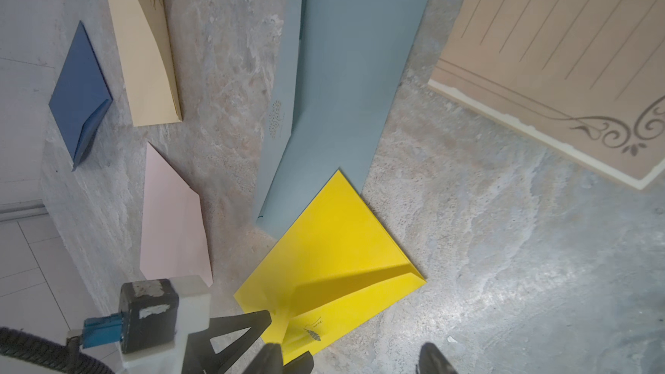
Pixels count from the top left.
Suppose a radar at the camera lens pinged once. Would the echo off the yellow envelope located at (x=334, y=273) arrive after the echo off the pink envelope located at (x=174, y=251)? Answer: no
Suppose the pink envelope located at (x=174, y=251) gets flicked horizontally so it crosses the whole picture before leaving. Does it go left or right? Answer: right
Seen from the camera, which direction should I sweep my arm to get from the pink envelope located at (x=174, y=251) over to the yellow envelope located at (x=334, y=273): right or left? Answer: right
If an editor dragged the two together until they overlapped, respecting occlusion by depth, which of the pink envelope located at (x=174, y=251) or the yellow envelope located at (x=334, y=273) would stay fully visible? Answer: the yellow envelope
